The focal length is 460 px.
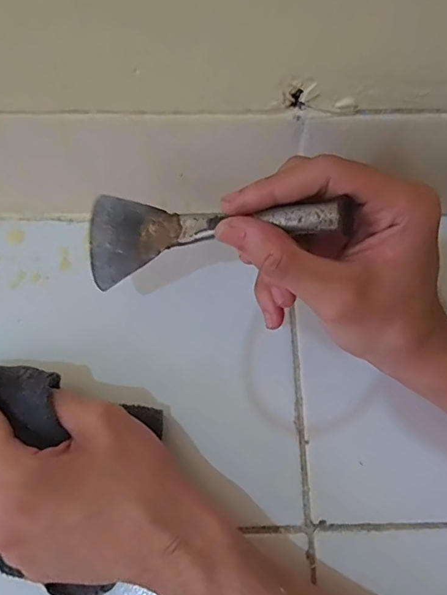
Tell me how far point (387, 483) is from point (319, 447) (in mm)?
43

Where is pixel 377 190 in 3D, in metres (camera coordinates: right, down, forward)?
(0.068, -0.047, 0.201)

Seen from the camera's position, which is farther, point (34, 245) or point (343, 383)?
point (34, 245)

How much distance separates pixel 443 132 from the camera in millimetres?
243

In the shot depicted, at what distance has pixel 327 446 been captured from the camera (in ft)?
0.910

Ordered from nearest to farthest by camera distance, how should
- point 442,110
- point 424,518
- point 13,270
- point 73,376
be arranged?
point 442,110 < point 424,518 < point 73,376 < point 13,270

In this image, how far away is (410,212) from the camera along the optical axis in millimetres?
200

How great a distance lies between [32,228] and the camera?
0.333 metres

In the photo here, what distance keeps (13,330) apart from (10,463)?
0.380 feet

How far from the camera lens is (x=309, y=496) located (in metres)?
0.268

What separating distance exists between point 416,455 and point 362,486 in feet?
0.123

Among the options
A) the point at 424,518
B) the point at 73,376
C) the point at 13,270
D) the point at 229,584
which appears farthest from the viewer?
the point at 13,270

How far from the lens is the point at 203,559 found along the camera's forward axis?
8.27 inches

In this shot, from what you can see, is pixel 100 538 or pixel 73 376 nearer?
pixel 100 538

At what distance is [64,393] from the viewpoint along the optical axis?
9.76 inches

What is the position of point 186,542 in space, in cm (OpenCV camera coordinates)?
(-1.7, 11.2, 21.3)

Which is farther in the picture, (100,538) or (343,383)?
(343,383)

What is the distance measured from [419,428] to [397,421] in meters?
0.014

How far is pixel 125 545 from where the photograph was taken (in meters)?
0.212

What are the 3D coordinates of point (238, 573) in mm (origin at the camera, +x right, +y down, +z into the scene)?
(7, 124, 209)

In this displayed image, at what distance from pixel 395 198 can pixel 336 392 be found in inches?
5.21

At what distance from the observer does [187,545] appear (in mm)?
212

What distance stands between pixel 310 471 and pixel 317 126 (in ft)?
0.643
